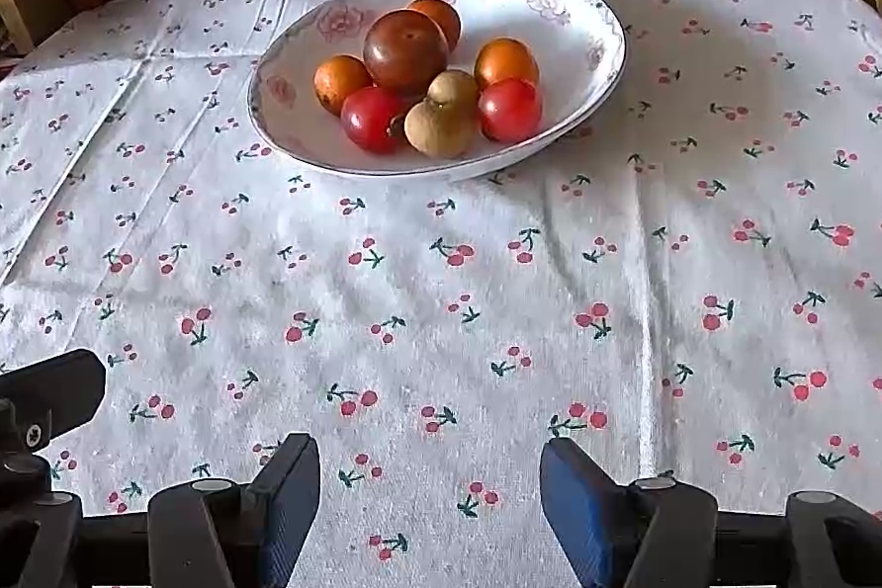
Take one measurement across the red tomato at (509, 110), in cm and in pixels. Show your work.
Real size ≈ 2.7 cm
Endpoints: (479, 110), (541, 110)
Apparent size = 541 − 479 = 62 px
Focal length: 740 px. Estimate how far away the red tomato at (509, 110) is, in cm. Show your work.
Distance = focal length × real size ÷ apparent size = 740 × 2.7 ÷ 62 = 32.2 cm
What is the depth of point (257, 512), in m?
0.09
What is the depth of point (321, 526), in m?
0.23
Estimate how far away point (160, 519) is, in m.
0.08
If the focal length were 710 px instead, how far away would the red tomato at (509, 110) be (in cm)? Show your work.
Distance = focal length × real size ÷ apparent size = 710 × 2.7 ÷ 62 = 30.9 cm
